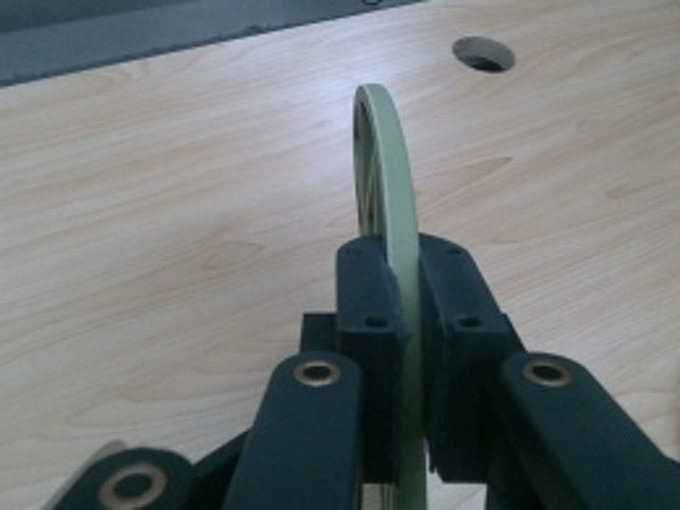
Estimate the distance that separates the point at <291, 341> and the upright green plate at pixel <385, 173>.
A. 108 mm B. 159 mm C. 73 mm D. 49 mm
B
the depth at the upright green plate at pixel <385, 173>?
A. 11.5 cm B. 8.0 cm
A
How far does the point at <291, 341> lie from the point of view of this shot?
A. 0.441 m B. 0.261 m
B
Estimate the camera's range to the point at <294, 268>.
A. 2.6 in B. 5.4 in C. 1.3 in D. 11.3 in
D
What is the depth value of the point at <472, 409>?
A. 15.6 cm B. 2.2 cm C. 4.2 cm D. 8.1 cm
D
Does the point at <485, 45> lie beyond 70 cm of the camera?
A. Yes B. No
B
